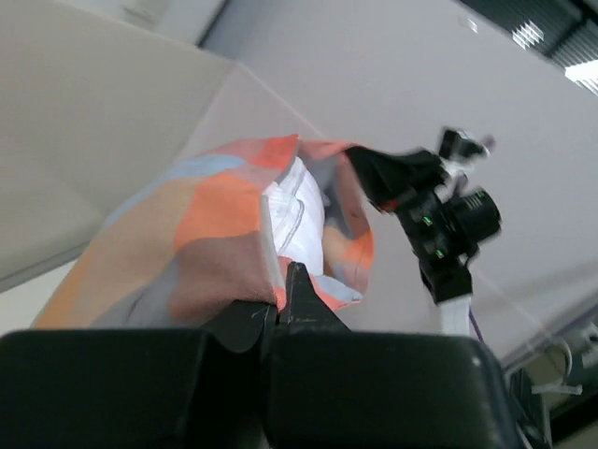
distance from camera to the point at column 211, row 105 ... 94.8 centimeters
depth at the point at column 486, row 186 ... 83.9 centimeters
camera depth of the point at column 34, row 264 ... 76.8 centimeters
